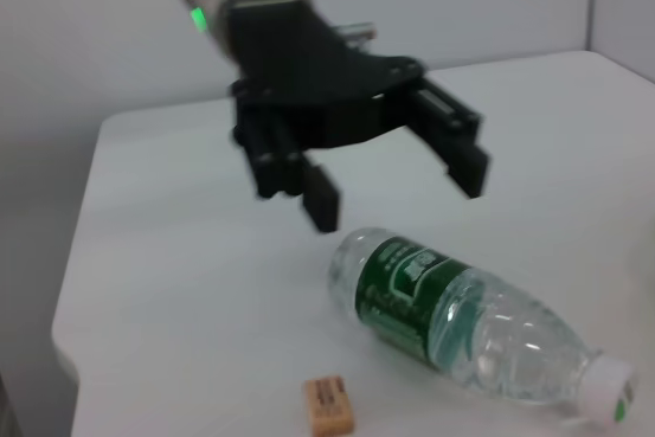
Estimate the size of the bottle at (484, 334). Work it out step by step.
True size ~ 18.1 cm
Edges: (336, 251), (625, 413)
Apparent size = sqrt((625 - 336)**2 + (413 - 251)**2) = 331 px
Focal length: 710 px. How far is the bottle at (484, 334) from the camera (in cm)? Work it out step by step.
Distance = focal length * true size / apparent size = 710 * 18.1 / 331 = 38.8 cm
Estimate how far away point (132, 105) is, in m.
0.853
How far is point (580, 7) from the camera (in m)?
0.887
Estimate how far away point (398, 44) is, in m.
0.874
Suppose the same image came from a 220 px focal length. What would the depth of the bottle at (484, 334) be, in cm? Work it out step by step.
Distance = focal length * true size / apparent size = 220 * 18.1 / 331 = 12.0 cm
